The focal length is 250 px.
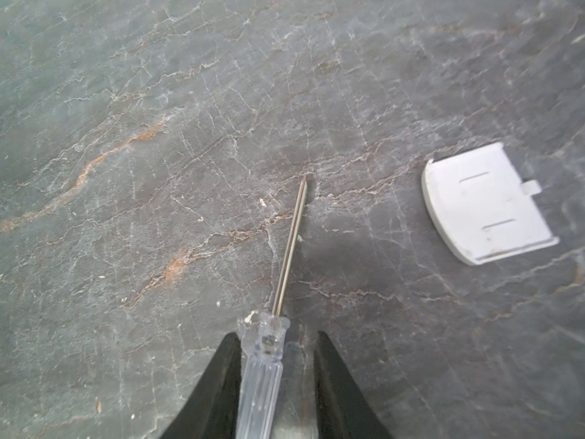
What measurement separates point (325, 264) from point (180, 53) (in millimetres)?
192

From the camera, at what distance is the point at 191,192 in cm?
15.7

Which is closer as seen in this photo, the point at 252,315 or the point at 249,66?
the point at 252,315

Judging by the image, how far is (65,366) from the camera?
5.75 inches

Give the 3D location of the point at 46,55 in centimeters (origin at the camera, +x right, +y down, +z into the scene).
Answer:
(-24.8, -15.5, 22.7)

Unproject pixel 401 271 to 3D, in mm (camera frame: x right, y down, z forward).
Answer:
(52, 23, 124)

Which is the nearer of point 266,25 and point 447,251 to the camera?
point 447,251

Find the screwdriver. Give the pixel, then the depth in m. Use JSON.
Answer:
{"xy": [261, 372], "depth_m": 0.122}

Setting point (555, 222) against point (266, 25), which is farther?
point (266, 25)

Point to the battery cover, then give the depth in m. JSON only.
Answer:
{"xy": [483, 205], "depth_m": 0.121}

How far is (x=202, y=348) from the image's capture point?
0.437 feet

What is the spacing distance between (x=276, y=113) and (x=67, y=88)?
0.208 metres

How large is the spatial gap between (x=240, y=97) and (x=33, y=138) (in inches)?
7.78

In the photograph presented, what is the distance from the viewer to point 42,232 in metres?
0.175

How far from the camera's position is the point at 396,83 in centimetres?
14.7

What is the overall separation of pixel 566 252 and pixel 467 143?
6.0 cm

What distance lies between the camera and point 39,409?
0.469ft

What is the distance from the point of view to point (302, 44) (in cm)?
16.7

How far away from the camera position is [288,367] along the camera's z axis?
12.4 centimetres
